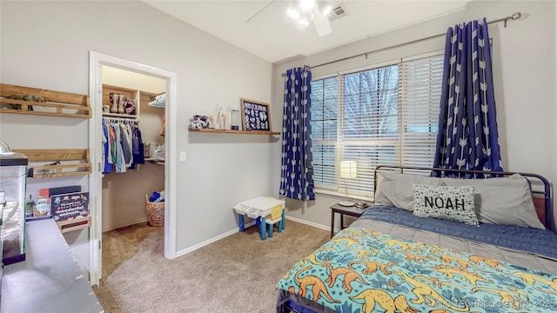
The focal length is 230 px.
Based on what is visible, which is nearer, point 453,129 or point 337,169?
point 453,129

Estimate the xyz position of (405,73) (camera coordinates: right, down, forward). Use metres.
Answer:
(1.50, -0.98, 2.71)

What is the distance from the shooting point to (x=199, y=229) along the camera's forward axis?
2.78 meters

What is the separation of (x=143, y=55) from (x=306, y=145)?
2235mm

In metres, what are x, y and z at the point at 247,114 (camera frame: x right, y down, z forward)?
(-0.45, -0.62, 3.34)

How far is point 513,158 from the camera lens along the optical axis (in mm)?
2150

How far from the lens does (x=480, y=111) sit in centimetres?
215

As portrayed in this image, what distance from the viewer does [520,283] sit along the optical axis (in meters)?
1.02

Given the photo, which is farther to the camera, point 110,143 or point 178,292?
point 110,143

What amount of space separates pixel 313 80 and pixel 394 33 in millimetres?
1174

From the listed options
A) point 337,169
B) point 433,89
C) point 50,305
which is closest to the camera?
point 50,305

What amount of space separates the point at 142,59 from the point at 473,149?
331 centimetres

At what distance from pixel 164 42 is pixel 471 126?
319 centimetres

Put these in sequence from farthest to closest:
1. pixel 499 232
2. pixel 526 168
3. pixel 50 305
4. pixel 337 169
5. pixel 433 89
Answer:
pixel 337 169 > pixel 433 89 > pixel 526 168 > pixel 499 232 > pixel 50 305

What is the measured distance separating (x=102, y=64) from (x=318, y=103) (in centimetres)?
261

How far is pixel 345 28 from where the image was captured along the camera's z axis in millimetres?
2676

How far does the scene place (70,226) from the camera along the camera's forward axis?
177 centimetres

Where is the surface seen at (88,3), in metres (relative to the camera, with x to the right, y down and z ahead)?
(-1.58, -1.27, 1.90)

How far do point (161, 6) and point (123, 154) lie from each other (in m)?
1.91

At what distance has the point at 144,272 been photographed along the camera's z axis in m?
2.20

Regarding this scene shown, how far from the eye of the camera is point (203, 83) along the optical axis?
2.77 m

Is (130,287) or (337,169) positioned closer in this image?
(130,287)

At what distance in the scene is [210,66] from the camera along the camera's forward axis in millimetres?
2844
